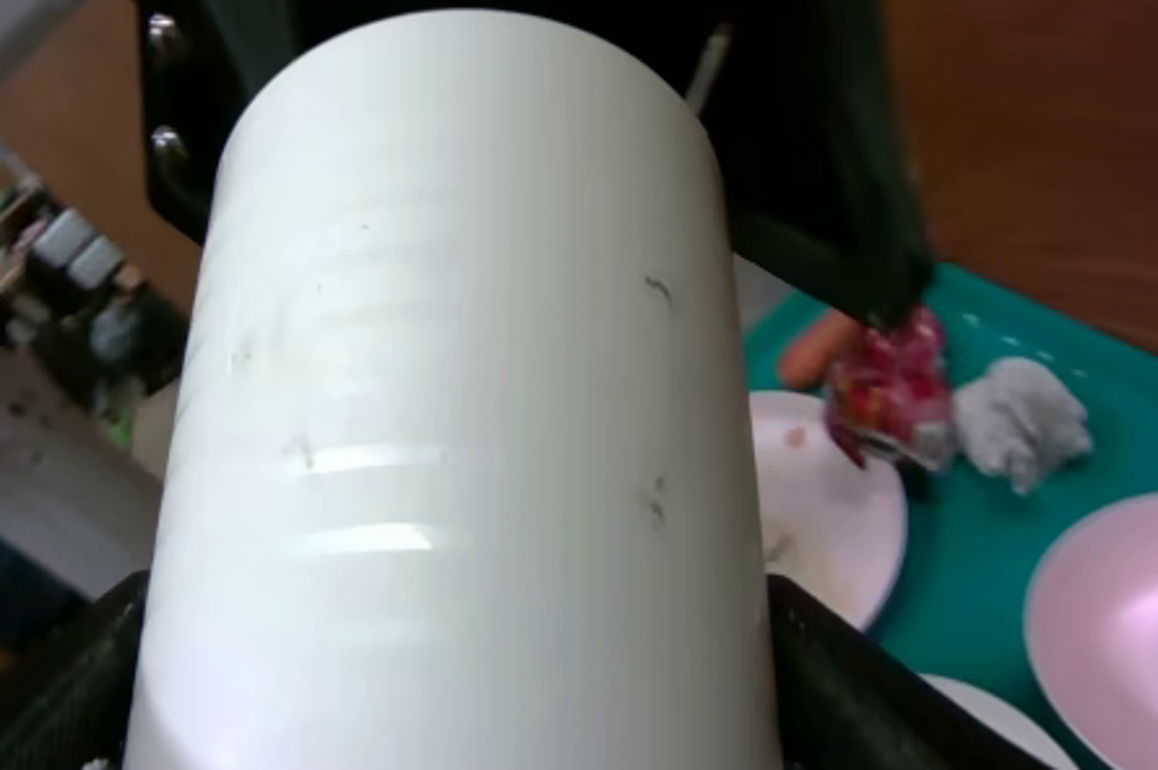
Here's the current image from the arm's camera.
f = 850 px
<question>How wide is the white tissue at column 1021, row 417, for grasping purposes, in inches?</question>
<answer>Roughly 2.2 inches.</answer>
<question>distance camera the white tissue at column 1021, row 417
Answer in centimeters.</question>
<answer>Roughly 39.2 centimeters.</answer>
